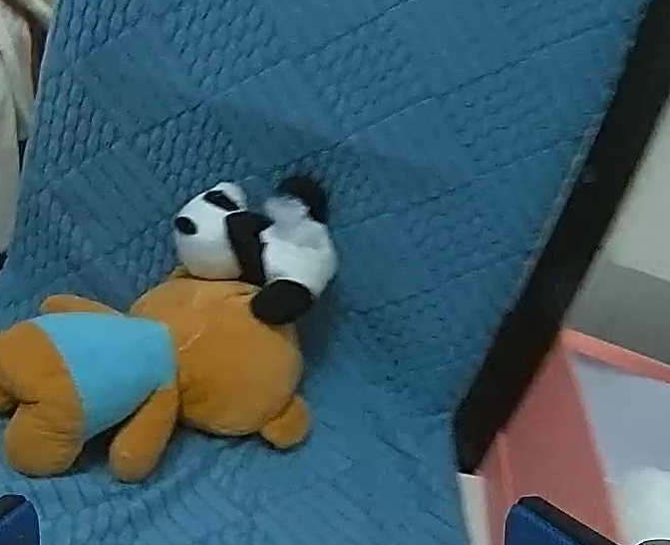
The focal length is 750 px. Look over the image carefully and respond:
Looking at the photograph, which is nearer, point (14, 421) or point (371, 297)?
point (14, 421)

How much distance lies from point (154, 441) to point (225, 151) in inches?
8.22

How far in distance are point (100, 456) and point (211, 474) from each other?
72mm

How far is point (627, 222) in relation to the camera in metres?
0.493

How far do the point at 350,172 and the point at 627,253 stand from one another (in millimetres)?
204

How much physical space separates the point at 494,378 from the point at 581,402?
0.316 feet

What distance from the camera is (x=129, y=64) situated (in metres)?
0.493

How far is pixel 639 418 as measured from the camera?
1.813 ft

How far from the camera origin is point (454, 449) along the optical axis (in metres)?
0.556

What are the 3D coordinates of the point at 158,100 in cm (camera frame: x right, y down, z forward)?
(-12.2, -12.1, 50.6)

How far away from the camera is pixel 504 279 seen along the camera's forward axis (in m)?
0.526

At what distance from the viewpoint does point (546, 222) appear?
1.648 feet

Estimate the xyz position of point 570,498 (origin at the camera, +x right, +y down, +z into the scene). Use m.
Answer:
(0.145, 0.134, 0.427)

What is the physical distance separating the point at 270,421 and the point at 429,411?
0.478ft

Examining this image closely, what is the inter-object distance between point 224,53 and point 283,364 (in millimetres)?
213

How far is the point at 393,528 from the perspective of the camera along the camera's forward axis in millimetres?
470

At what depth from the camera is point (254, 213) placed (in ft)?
1.683

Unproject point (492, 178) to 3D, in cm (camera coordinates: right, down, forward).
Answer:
(10.7, -6.4, 50.0)

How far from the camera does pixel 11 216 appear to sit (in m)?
0.565
